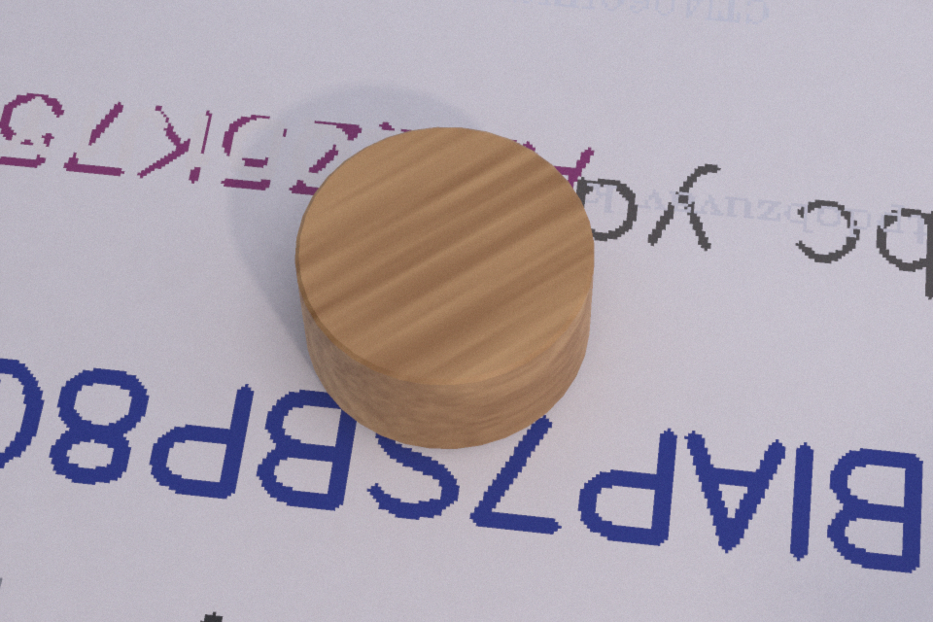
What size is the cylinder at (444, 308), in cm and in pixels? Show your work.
Real size: about 6.1 cm
Opposite edges: (444, 127), (444, 448)
Size in pixels = 448 - 127 = 321 px
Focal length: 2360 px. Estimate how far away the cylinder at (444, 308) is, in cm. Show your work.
Distance from the camera = focal length * real size / size in pixels = 2360 * 6.1 / 321 = 44.8 cm
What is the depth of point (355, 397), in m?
0.437
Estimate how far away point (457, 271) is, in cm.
43.0
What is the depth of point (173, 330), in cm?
45.7
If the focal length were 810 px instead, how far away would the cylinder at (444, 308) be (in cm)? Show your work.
Distance from the camera = focal length * real size / size in pixels = 810 * 6.1 / 321 = 15.4 cm
